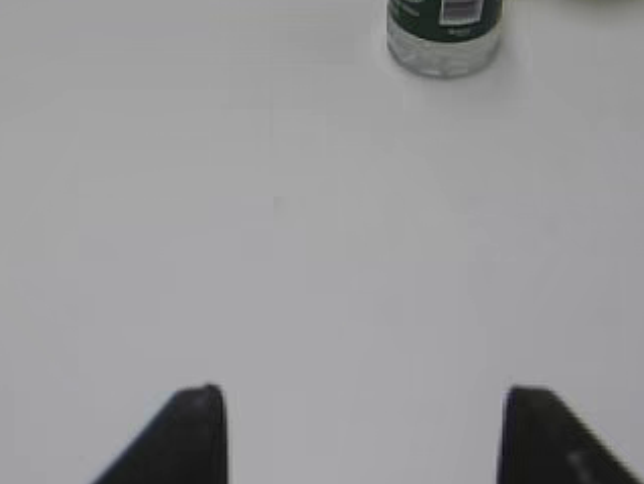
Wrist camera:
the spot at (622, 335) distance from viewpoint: 16.1 inches
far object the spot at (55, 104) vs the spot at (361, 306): the spot at (55, 104)
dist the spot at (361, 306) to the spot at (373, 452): 2.6 inches
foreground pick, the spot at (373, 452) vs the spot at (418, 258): the spot at (373, 452)
